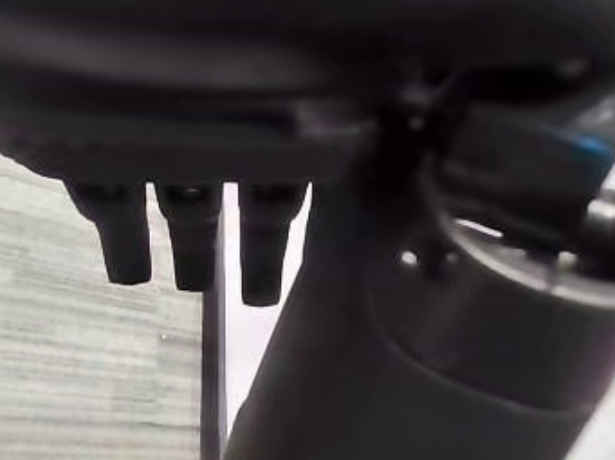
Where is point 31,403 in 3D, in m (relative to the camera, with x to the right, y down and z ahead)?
(-0.323, 0.201, 0.588)

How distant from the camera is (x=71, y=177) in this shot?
0.068 m

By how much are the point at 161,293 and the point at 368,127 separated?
29.70 inches

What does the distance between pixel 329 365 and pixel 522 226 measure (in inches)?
1.04

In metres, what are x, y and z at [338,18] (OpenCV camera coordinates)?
(0.002, -0.017, 0.049)

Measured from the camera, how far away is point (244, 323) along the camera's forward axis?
70.6 centimetres

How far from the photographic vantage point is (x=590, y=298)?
5.6cm

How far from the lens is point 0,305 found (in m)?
0.615

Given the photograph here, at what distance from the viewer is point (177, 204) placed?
0.352 feet

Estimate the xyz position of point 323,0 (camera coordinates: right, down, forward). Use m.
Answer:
(0.001, -0.018, 0.048)

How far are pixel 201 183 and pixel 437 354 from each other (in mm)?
34

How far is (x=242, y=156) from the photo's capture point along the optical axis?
6.0 cm

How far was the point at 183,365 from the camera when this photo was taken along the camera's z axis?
745mm

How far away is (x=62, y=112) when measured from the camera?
54 mm

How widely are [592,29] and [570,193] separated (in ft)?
0.048

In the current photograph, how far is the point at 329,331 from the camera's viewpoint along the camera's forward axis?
0.066 metres
